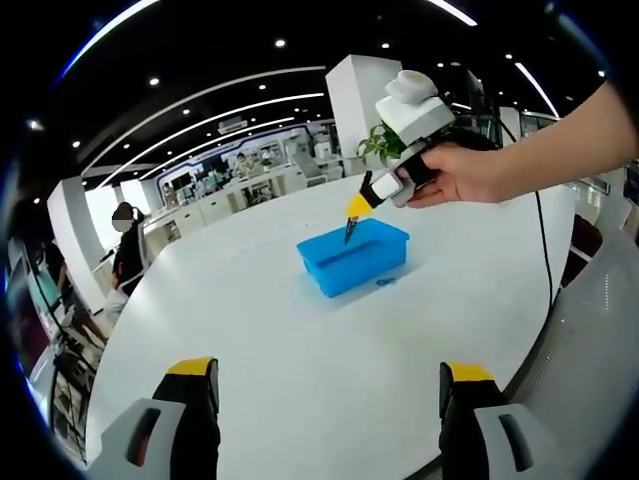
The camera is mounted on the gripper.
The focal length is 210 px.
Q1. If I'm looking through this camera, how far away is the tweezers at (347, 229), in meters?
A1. 0.300

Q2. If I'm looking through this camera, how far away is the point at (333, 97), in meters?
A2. 2.730

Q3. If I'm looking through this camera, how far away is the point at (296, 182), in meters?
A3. 2.601

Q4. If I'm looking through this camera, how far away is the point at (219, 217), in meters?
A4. 2.285

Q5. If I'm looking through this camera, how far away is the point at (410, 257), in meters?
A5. 0.369

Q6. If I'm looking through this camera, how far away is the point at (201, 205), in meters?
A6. 2.139

